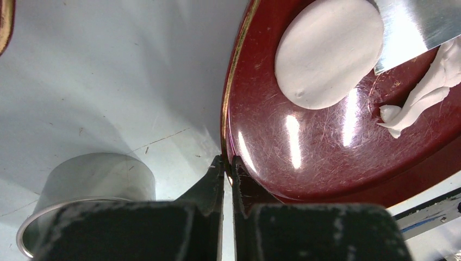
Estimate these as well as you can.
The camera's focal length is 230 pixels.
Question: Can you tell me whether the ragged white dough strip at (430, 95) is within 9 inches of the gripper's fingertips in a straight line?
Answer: yes

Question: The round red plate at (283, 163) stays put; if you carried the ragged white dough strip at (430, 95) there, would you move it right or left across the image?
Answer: left

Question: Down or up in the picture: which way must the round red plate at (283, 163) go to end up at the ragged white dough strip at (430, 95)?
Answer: up

